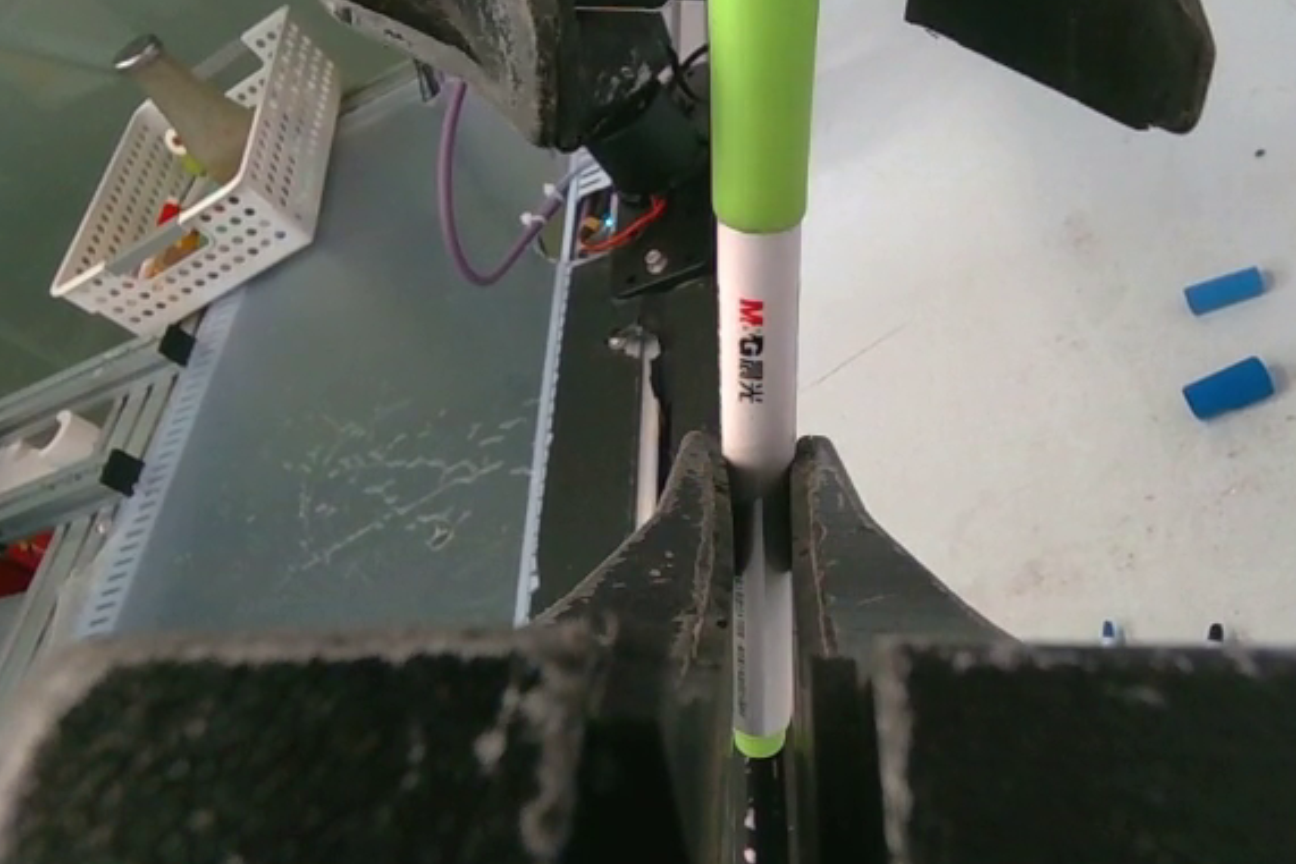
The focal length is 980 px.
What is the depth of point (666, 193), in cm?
61.9
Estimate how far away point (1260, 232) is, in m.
0.432
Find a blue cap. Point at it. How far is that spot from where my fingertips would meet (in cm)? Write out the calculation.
Where the fingertips would meet: at (766, 454), depth ≈ 14.9 cm
Blue cap: at (1240, 386), depth ≈ 38.6 cm
Ahead = object depth - fingertip depth = 38.6 - 14.9 = 23.7 cm
Right of the fingertips ≈ 18.7 cm
Down from the fingertips ≈ 0.2 cm
Straight-line distance = √(ahead² + right² + down²) = √(23.7² + 18.7² + 0.2²) = 30.2 cm
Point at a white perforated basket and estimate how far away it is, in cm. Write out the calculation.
Pixel: (250, 216)
Edges: (53, 293), (338, 95)
Apparent size = √((338 - 53)² + (293 - 95)²) = 347 px
Actual size ≈ 30.3 cm
Distance from the camera = focal length · actual size / apparent size = 980 · 30.3 / 347 = 85.6 cm
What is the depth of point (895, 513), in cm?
43.4
